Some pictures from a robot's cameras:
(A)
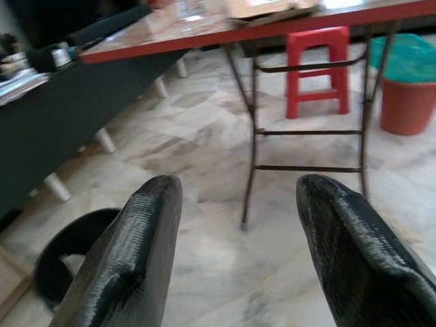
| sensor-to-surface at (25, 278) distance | 939 mm |
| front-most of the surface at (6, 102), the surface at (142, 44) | The surface at (142, 44) |
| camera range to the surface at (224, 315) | 807 mm |
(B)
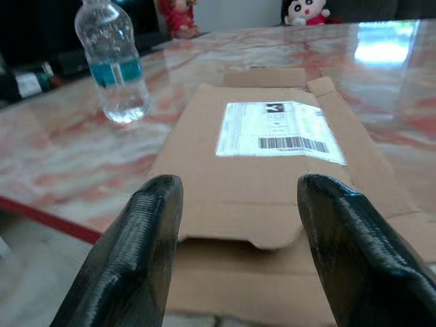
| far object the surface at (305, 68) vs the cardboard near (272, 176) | The surface at (305, 68) |
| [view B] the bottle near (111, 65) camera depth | 278 mm |
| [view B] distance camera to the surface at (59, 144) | 280 mm |
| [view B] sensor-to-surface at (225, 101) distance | 277 mm |
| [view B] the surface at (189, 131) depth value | 229 mm |
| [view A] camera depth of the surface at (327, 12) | 416 mm |
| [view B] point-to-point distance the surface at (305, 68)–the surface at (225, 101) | 193 mm |
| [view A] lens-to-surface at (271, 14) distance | 433 mm |
